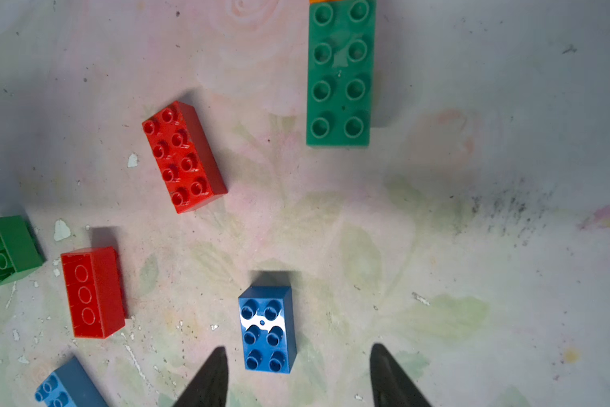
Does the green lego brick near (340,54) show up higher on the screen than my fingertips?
yes
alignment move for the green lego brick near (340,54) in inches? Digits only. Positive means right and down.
[+0.9, -3.5]
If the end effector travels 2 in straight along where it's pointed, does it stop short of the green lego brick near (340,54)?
yes
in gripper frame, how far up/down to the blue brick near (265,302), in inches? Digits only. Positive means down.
+1.8
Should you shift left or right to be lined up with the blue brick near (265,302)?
left
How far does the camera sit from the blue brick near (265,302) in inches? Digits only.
7.0
